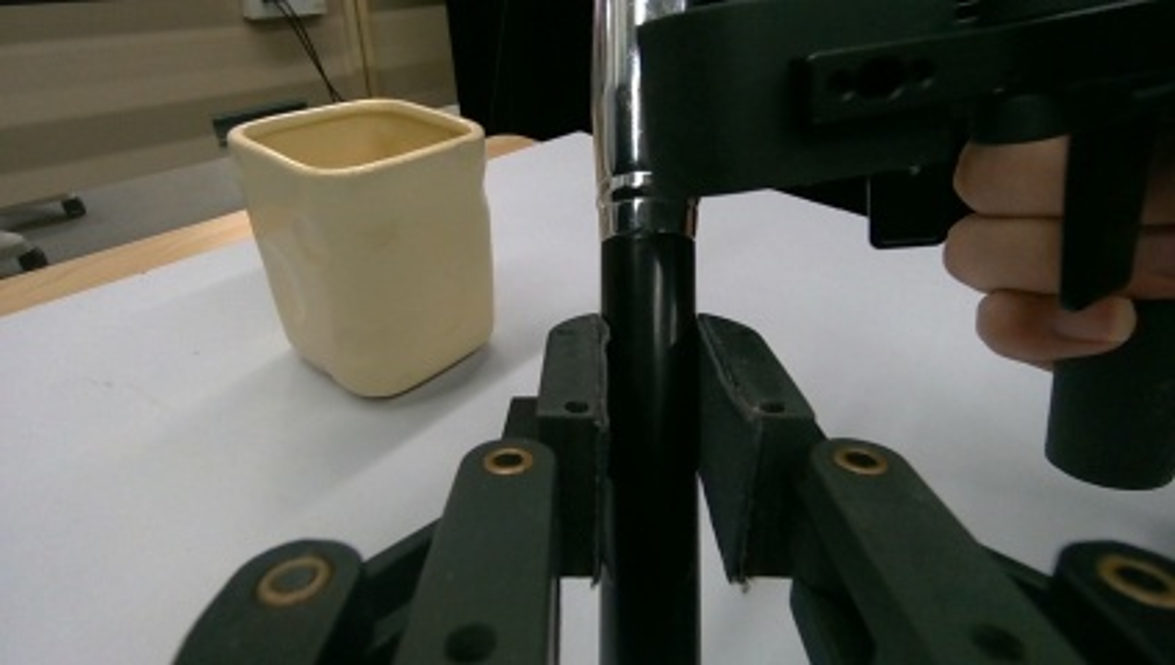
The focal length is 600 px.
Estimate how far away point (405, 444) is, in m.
0.25
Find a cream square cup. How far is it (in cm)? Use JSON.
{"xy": [361, 173], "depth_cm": 20.9}
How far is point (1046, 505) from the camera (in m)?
0.24
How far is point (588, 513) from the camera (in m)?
0.07
